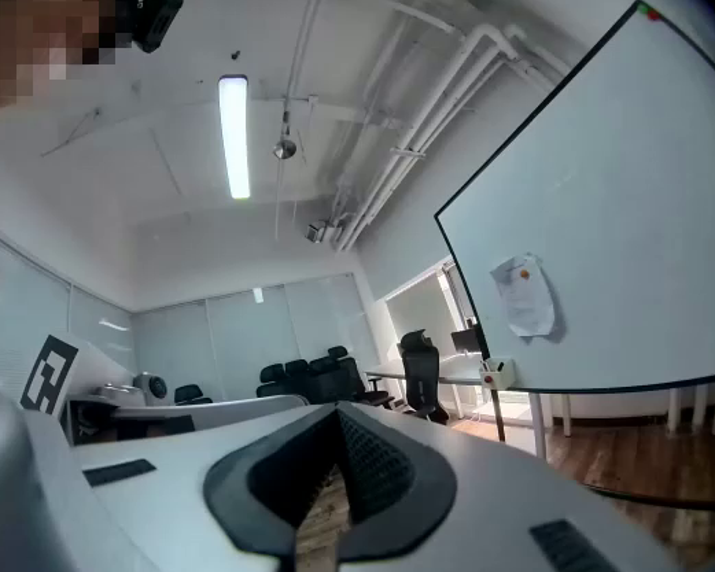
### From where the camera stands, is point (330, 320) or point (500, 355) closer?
Point (500, 355)

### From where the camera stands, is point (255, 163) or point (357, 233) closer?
Point (255, 163)

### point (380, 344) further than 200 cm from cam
Yes

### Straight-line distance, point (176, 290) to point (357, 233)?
283 cm

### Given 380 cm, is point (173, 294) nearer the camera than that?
Yes

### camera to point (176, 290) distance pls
232 cm

